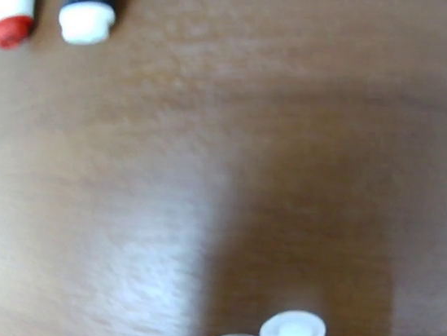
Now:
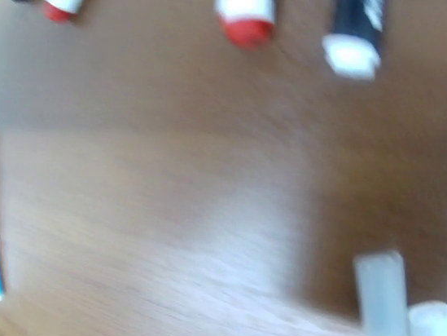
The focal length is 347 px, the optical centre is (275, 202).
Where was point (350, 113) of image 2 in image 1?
[101, 84]
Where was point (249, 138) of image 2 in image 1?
[28, 136]
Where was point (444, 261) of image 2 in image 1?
[245, 236]
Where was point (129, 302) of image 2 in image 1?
out of view
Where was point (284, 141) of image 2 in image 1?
[52, 131]
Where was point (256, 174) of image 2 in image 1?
[38, 171]
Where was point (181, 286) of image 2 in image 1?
[20, 297]
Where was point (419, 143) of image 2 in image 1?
[176, 94]
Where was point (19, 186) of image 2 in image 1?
out of view
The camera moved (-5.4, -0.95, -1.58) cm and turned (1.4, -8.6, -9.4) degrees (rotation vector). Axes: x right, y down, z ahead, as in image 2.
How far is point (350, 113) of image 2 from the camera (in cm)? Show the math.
In image 1: (101, 84)
Lens distortion: too large to triangulate
Estimated depth: about 10.6 cm
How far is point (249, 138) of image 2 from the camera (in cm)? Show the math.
In image 1: (28, 136)
Lens distortion: too large to triangulate
Estimated depth: about 11.6 cm
